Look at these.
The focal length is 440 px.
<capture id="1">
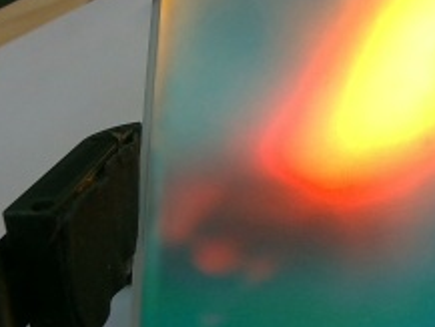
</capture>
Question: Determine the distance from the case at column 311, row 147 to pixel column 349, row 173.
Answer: 0.3 in

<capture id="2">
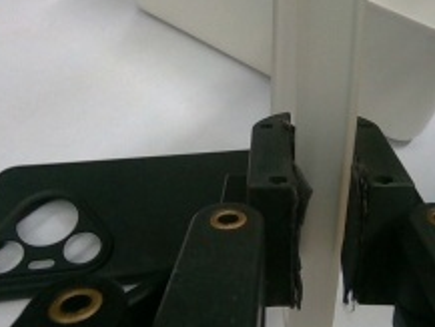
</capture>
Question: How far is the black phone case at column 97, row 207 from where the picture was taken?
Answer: 9.5 in

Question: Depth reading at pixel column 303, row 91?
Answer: 2.8 in

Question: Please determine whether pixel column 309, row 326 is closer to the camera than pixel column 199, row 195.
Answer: yes

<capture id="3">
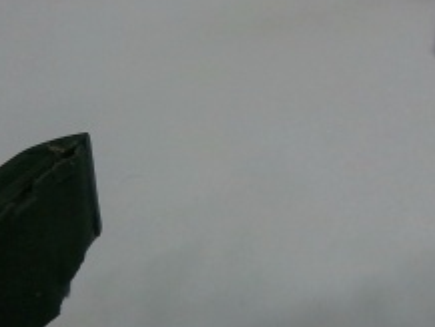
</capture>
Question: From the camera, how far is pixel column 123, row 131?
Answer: 9.3 in

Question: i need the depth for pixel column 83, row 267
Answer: 7.1 in

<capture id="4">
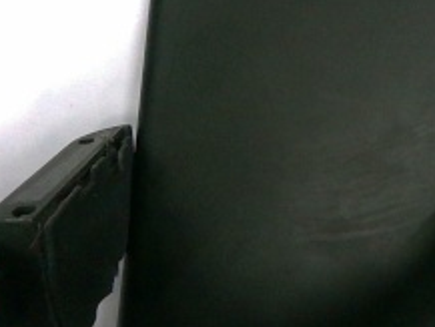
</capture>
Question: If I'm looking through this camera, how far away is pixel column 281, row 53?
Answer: 3.4 in

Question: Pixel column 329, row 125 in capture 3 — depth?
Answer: 9.2 in

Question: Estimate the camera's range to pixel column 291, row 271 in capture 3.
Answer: 6.8 in

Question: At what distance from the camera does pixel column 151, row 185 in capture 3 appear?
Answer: 8.3 in

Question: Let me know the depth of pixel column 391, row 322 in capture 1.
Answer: 3.1 in

